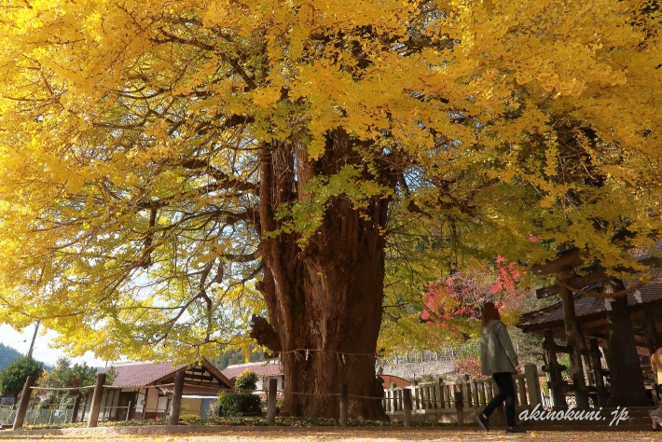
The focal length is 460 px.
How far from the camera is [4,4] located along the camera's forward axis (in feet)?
12.0

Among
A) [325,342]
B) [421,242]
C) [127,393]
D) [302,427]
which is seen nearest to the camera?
[302,427]

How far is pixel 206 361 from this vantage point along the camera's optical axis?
758 inches

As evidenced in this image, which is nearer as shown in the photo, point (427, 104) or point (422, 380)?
point (427, 104)

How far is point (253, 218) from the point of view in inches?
345

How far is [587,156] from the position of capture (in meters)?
6.65

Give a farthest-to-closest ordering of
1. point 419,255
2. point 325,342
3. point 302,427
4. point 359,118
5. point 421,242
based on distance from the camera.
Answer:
point 421,242 → point 419,255 → point 325,342 → point 302,427 → point 359,118

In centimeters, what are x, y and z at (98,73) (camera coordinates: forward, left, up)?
(358, 181, 115)

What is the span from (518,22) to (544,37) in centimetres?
58

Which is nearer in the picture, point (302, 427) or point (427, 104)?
point (427, 104)

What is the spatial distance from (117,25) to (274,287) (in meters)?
5.58

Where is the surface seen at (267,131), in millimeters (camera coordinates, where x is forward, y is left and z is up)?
(5109, 708, 987)

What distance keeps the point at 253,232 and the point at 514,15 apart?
7.46 m

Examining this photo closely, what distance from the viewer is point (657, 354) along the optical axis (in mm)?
6848

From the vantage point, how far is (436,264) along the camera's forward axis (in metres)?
9.80

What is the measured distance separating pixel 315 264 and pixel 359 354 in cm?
161

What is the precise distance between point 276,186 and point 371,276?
7.45 ft

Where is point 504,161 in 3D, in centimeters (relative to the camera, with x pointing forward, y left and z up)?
(512, -193, 66)

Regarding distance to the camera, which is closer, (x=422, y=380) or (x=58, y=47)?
(x=58, y=47)

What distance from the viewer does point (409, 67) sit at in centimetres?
343

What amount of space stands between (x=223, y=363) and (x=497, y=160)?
55.8m

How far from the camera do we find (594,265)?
36.2ft

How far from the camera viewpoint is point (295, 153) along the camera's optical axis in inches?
298
